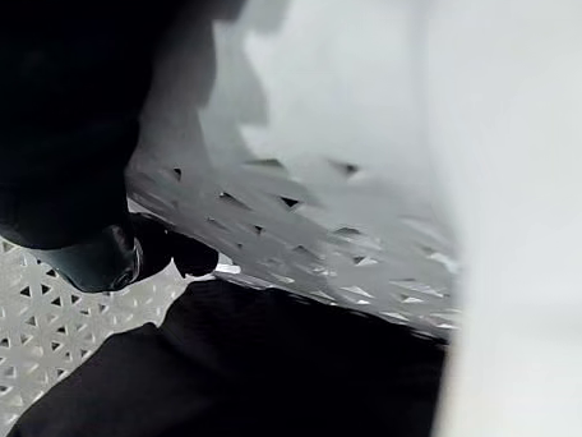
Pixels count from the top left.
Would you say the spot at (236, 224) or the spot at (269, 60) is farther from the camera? That would be the spot at (236, 224).
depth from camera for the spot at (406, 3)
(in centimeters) It's 4.2 cm away.
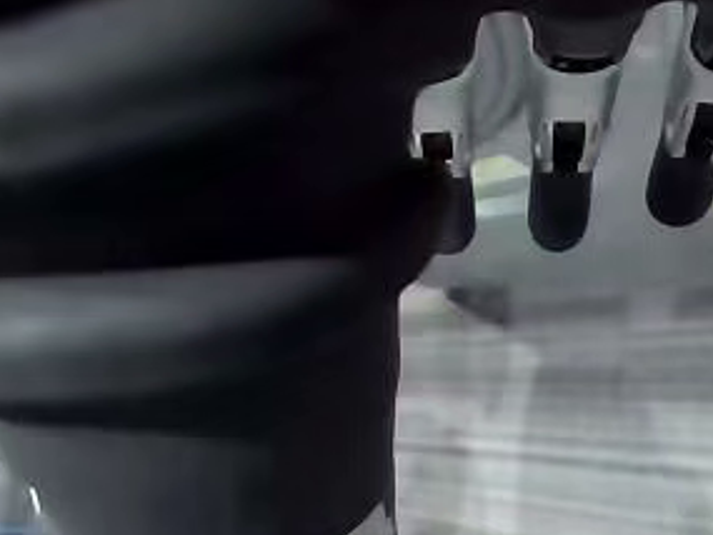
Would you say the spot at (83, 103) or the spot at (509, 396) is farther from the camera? That would be the spot at (509, 396).
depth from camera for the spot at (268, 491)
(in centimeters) It's 6.5 cm away.
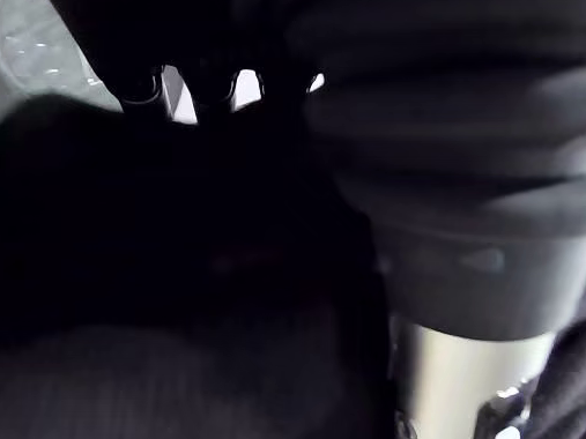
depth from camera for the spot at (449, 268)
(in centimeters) It's 8.7 cm away.
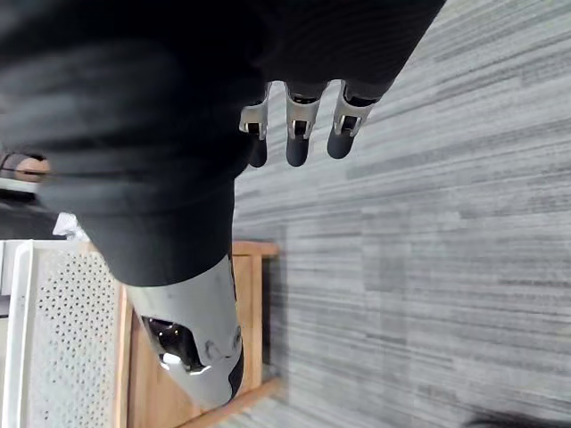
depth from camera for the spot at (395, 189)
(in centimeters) It's 58.5 cm away.
